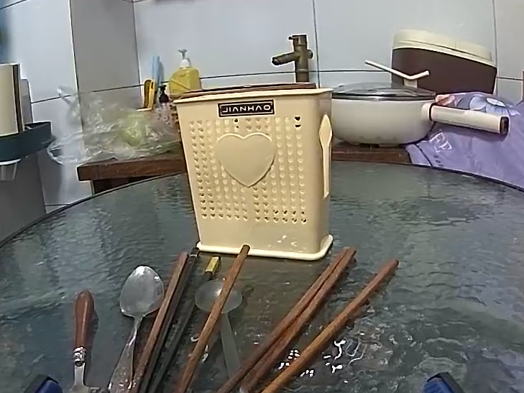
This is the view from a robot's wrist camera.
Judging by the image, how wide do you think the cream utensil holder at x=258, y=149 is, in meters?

Around 0.136 meters.

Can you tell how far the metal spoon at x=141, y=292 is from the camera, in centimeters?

Around 34.9 centimeters.

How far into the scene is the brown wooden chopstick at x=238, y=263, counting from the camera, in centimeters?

Around 37.1 centimeters.

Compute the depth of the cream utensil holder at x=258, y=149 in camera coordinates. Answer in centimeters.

Around 38.9 centimeters.

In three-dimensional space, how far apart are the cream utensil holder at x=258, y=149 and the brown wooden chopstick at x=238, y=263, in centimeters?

Around 10.4 centimeters.

